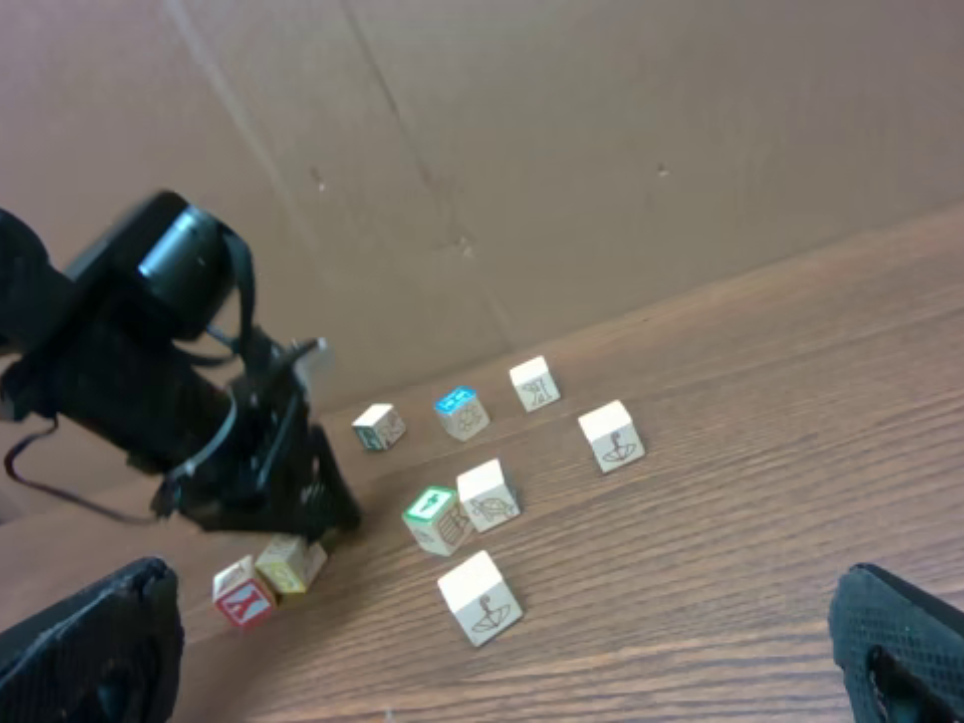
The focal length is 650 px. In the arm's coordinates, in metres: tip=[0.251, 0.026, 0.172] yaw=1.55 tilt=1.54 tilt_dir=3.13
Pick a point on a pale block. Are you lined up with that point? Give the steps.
Pale block: pixel (480, 601)
Going straight down, the gripper lands: below the image
Error right in the image ≈ -0.093 m
Error up in the image ≈ 0.171 m
Image right, in the arm's axes = (cos(yaw), sin(yaw)) = (cos(1.55), sin(1.55)) = (0.021, 1.000)
Image up, in the arm's axes = (-sin(yaw), cos(yaw)) = (-1.000, 0.021)
Move = error right × image right + error up × image up = -0.093 × (0.021, 1.000) + 0.171 × (-1.000, 0.021) = (-0.173, -0.089) m
New position = tip + move = (0.251, 0.026) + (-0.173, -0.089) = (0.078, -0.063) m
Length of the move = √((-0.173)² + (-0.089)²) = 0.195 m
Lined up (within 0.02 m)? 0.195 ≥ 0.02, so no
